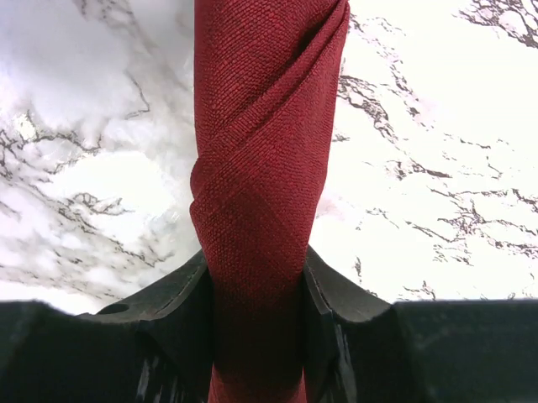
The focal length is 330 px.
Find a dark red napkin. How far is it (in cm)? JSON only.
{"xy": [267, 54], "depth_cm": 9.2}
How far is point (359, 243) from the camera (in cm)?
16.2
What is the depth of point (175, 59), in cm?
13.4
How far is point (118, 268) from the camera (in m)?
0.151
